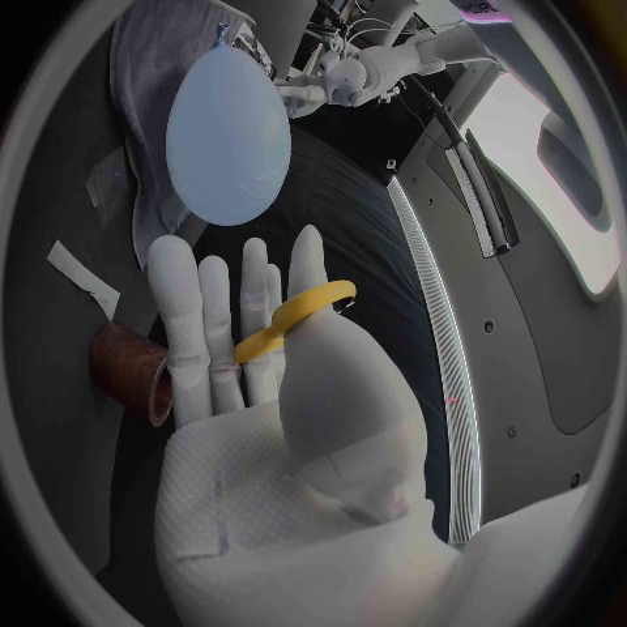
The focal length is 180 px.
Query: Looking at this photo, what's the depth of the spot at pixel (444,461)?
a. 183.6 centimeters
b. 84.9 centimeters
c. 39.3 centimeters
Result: b.
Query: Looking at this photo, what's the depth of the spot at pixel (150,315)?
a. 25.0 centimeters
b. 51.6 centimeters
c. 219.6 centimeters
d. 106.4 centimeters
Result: a.
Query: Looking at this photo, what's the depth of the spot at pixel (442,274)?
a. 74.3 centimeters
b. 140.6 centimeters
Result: b.
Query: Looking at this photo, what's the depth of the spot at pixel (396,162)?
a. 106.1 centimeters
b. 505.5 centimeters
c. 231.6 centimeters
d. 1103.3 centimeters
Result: c.
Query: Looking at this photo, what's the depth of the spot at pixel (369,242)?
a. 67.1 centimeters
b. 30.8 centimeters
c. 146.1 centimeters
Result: c.
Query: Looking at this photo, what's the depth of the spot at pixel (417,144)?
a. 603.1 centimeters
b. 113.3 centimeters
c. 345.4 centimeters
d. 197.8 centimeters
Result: d.
